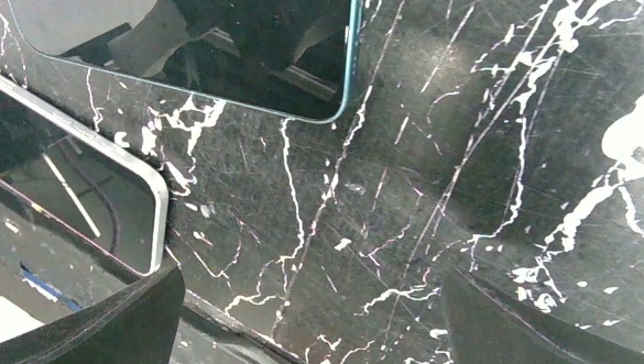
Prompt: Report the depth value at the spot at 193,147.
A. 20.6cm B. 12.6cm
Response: A

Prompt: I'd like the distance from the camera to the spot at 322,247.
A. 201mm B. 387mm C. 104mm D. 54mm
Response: A

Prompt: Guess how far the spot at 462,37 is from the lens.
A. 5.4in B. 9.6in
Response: A

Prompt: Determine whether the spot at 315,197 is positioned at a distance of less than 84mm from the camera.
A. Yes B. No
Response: B

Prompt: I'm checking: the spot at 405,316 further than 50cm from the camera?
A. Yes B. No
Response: B

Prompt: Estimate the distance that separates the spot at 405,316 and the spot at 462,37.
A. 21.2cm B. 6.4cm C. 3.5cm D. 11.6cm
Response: D

